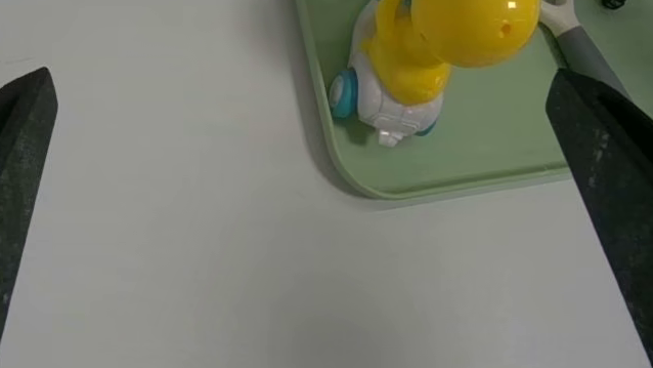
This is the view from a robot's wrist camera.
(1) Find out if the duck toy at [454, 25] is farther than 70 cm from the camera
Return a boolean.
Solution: false
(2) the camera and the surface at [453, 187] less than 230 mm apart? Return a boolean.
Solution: false
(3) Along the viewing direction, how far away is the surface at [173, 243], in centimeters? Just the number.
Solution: 31.1
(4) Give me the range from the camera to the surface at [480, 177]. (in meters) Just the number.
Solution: 0.392
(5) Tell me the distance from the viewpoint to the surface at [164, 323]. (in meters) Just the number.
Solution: 0.303
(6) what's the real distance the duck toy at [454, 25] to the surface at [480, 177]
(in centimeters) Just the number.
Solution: 13.4
